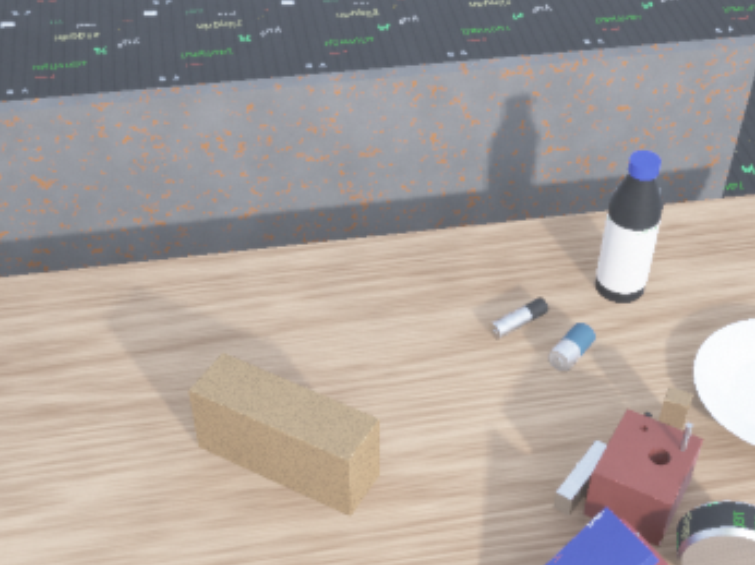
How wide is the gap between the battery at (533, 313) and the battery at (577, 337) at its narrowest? ~3.6 centimeters
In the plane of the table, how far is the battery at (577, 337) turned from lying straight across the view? ~53°
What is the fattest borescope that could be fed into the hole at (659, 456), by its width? ~1.9 centimeters
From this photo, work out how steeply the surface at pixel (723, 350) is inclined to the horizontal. ~25°
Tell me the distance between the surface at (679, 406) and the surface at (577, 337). ~13.8 centimeters
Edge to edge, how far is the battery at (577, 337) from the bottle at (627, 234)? ~6.9 centimeters
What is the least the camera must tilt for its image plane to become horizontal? ~47°
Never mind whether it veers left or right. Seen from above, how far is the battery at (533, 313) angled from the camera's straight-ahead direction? ~54°
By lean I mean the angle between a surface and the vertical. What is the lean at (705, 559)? ~0°
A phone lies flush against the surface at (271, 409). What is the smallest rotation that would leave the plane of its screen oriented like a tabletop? ~0°
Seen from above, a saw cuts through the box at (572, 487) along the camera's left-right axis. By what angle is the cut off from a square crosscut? ~36°
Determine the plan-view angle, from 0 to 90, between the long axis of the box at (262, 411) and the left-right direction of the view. ~29°
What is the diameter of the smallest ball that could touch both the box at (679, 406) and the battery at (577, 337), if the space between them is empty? ~10.0 centimeters
